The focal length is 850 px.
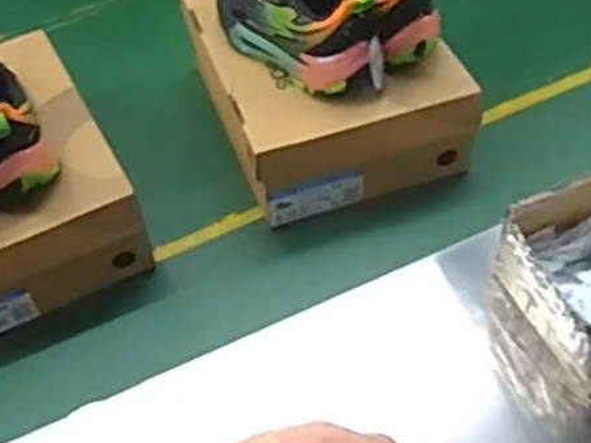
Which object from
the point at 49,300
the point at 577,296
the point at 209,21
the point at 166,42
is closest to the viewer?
the point at 577,296

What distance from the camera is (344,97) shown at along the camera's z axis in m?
0.855

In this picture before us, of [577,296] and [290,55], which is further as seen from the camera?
[290,55]

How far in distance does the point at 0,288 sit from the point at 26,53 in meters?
0.274

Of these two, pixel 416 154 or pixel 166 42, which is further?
pixel 166 42

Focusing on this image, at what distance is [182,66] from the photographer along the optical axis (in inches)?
46.27

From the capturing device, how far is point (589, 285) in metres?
0.775

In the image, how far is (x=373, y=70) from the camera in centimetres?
84.1

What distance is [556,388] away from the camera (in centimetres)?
75.4

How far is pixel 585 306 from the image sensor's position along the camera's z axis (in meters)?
0.758

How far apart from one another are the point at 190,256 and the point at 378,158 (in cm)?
22.1

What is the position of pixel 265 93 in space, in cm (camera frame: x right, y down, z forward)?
(-3.1, -13.1, 87.6)

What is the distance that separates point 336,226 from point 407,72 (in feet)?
0.576

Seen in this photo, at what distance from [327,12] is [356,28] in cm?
3.6

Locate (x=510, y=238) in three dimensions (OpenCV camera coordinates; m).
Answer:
(0.184, 0.015, 0.741)

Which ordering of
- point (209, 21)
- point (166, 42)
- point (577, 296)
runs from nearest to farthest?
point (577, 296), point (209, 21), point (166, 42)

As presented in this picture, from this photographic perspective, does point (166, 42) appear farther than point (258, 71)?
Yes

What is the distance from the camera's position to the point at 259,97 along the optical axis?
0.870m

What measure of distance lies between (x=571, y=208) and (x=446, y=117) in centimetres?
17.0

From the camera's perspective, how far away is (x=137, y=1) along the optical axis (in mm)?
1210

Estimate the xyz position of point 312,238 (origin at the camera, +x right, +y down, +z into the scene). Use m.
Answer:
(0.018, 0.018, 0.903)

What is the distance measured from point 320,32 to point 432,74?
0.433 ft

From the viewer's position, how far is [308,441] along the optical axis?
0.193 metres
